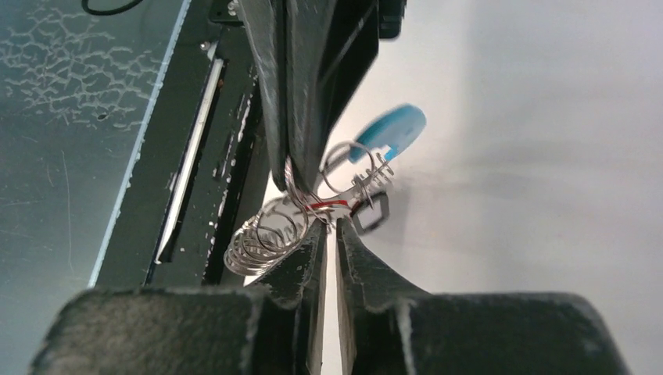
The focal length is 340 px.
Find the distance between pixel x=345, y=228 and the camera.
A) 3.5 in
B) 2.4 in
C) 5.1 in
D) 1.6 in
C

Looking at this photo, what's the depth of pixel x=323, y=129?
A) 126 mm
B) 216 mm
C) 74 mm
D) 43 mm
A

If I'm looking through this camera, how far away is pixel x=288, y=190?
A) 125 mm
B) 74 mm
A

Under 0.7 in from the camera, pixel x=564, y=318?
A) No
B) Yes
A

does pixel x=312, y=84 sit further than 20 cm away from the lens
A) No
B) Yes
A

